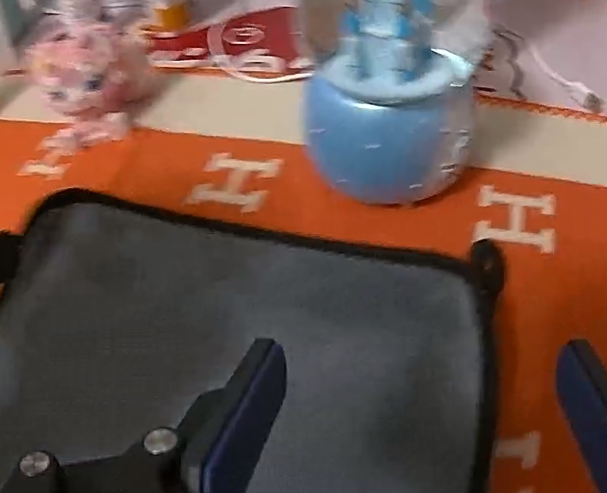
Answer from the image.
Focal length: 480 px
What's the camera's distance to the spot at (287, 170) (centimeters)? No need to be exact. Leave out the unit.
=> 30
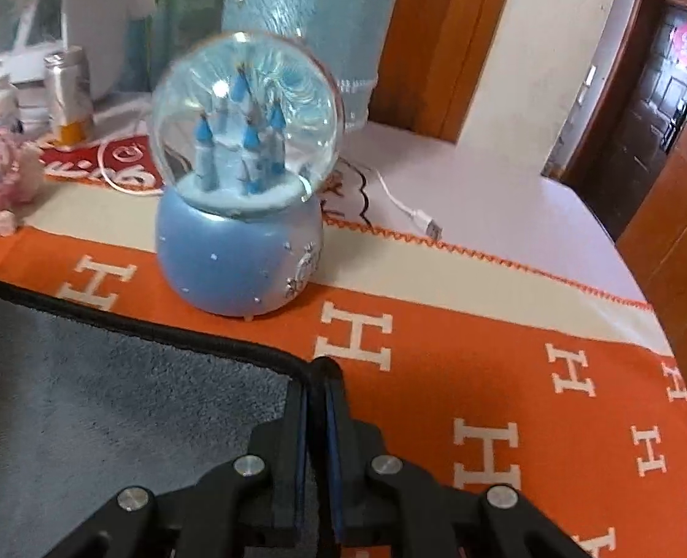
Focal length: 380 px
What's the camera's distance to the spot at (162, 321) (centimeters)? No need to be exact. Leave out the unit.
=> 20
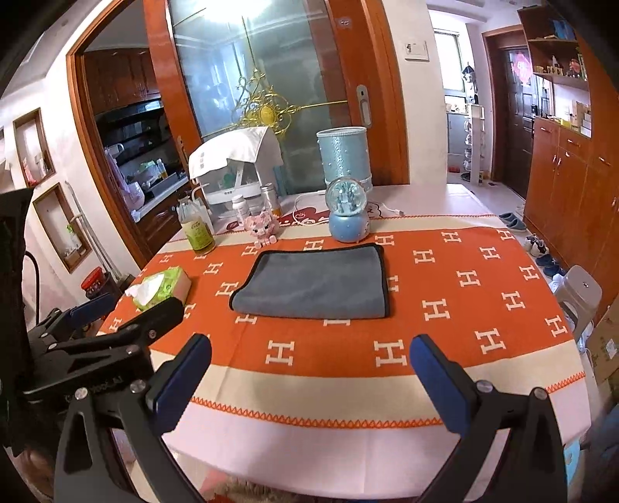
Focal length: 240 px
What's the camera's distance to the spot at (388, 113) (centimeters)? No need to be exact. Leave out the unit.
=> 66
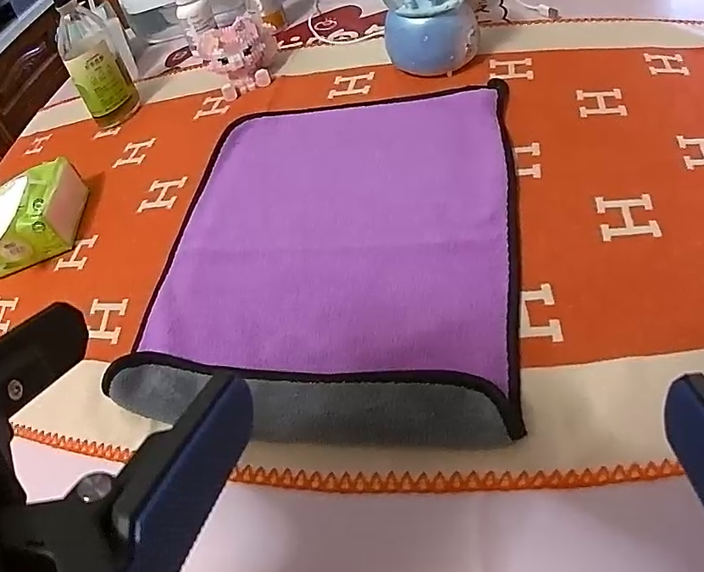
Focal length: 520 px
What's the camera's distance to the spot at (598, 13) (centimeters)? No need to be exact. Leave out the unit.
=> 53
